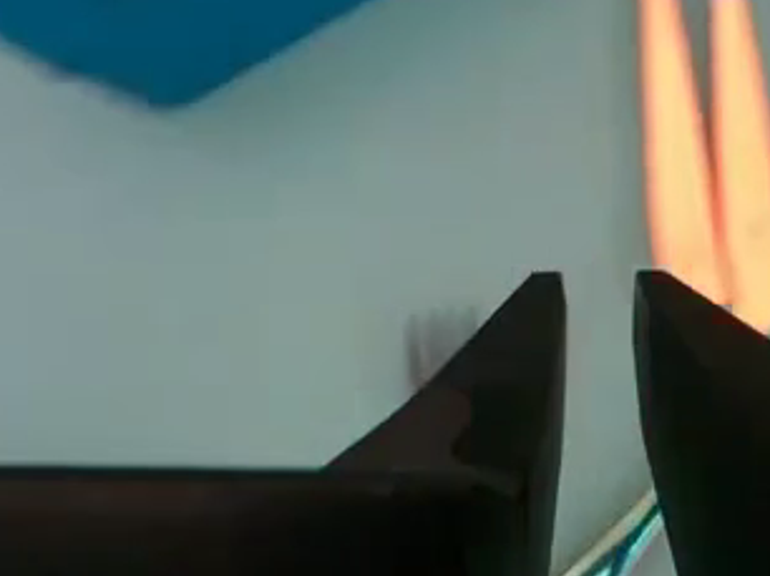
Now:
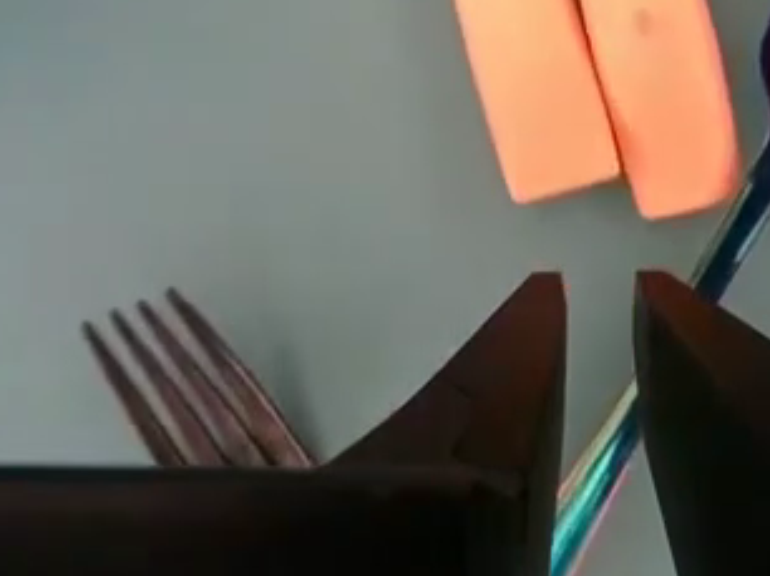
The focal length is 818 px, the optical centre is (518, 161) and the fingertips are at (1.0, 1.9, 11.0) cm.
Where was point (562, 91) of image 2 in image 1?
[701, 258]
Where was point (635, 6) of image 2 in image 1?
[750, 221]
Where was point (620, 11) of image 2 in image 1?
[741, 222]
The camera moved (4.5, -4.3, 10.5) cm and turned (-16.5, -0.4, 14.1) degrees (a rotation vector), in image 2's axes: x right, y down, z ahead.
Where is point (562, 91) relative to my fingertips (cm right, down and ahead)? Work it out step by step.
Same point in image 1: (701, 258)
Lens distortion: small
Without the rotation = (701, 258) rotated by (16.5, 0.4, -14.1) degrees = (699, -27)
Disparity in x = 699 - 562 = 137 px
Pixels from centre = 699 - 518 = 181 px
Depth = (focal length * move right - pixels from centre * move ahead) / disparity = (818 * 4.5 - 181 * 10.5) / 137 = (3681 - 1900.5) / 137 = 1780.5 / 137 = 13.0 cm
Right of the camera = (x - centre x) * depth / focal length = (562 - 518) * 13.0 / 818 = 0.7 cm
Down from the camera = (y - centre y) * depth / focal length = (91 - 161) * 13.0 / 818 = -1.1 cm
Offset = (right, down, depth) - fingertips = (0.7, -1.1, 13.0) - (1.0, 1.9, 11.0) = (-0.3, -3.0, 2.0) cm
If I closed now, would that point be between the fingertips? no
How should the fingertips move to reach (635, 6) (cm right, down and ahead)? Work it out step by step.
Same point in image 1: (750, 221)
Lens distortion: small
Without the rotation = (750, 221) rotated by (16.5, 0.4, -14.1) degrees = (742, -77)
Disparity in x = 742 - 635 = 107 px
Pixels from centre = 742 - 518 = 224 px
Depth = (focal length * move right - pixels from centre * move ahead) / disparity = (818 * 4.5 - 224 * 10.5) / 107 = (3681 - 2352) / 107 = 1329 / 107 = 12.4 cm
Right of the camera = (x - centre x) * depth / focal length = (635 - 518) * 12.4 / 818 = 1.8 cm
Down from the camera = (y - centre y) * depth / focal length = (6 - 161) * 12.4 / 818 = -2.3 cm
Offset = (right, down, depth) - fingertips = (1.8, -2.3, 12.4) - (1.0, 1.9, 11.0) = (0.8, -4.2, 1.4) cm
If I closed now, would that point be between the fingertips? no
